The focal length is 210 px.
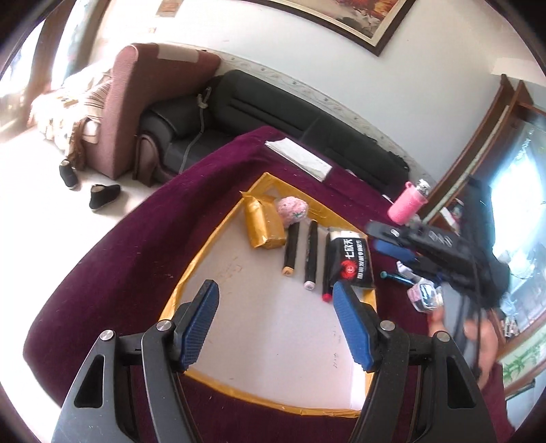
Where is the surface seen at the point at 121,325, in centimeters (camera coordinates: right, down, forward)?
(-12.8, 8.0, 12.8)

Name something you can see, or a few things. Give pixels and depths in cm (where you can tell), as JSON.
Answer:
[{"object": "black packet", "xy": [348, 262], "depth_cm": 27.2}, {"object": "yellow-rimmed tray", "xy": [191, 273]}, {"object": "pink fluffy ball", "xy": [292, 210], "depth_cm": 31.2}, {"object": "black sofa", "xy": [273, 99], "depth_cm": 130.4}, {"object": "gold packet", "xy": [264, 225], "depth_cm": 25.9}]

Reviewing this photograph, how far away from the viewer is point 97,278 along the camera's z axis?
0.14 metres

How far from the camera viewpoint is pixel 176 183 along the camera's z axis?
27.6 cm

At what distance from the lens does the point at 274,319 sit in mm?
211

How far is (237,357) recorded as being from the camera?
6.45 inches

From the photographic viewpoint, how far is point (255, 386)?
15.0 centimetres

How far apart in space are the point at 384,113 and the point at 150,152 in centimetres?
178.0

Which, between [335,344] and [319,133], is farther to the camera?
[319,133]

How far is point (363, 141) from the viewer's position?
55.64 inches

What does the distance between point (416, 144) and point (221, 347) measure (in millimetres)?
2041

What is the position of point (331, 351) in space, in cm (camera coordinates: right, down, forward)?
(6.7, 14.2, 21.0)

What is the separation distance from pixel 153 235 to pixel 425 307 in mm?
500

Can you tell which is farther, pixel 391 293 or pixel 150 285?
pixel 391 293

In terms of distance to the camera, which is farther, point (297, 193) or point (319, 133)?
point (319, 133)

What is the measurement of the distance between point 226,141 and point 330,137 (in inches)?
29.21

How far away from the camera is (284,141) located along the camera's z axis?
2.100ft

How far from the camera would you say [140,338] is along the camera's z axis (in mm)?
66
